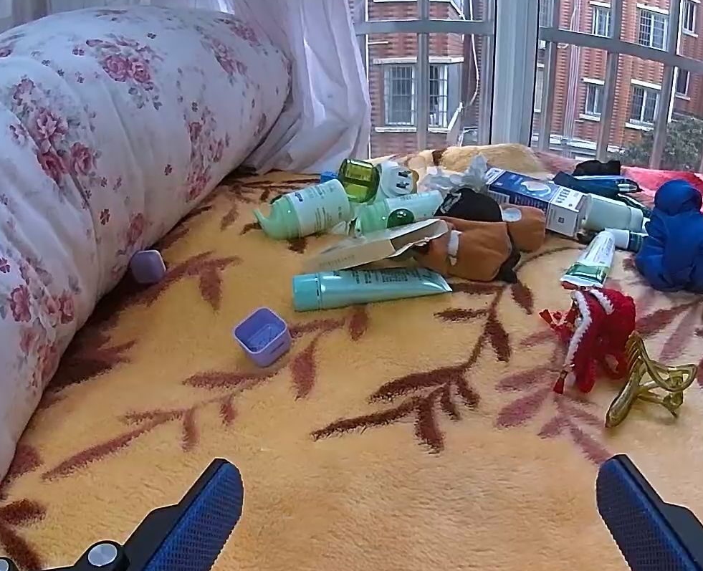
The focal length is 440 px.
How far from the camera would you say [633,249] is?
0.41 meters

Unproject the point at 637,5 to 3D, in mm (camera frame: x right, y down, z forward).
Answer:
(454, -512, 528)

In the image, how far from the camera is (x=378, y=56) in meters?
0.71

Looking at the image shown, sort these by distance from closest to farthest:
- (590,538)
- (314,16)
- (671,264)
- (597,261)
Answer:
1. (590,538)
2. (671,264)
3. (597,261)
4. (314,16)

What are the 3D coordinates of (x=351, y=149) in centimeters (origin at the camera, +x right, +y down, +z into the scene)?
(-0.4, -20.4, 64.0)

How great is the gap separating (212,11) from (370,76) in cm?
31.0

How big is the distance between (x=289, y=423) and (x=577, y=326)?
0.19 meters

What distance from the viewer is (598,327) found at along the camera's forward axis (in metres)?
0.25

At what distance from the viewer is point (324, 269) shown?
1.148 ft

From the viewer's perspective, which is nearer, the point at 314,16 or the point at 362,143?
the point at 314,16

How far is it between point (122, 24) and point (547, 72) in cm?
64.8

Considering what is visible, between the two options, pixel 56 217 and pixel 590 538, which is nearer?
pixel 590 538

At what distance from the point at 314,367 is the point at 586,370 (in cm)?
17.8

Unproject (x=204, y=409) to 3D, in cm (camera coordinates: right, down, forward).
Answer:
(-9.2, 7.2, 25.2)

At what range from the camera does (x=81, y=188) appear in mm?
282

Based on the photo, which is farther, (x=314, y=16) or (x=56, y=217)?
(x=314, y=16)

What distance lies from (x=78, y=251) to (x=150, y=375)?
0.352 ft

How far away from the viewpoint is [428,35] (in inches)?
26.46

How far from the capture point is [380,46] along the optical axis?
0.70 meters

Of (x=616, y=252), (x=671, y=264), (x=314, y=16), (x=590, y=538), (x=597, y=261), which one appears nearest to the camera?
(x=590, y=538)

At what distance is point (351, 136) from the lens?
641 millimetres

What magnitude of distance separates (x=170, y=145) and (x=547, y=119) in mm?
622

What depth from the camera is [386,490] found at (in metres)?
0.19
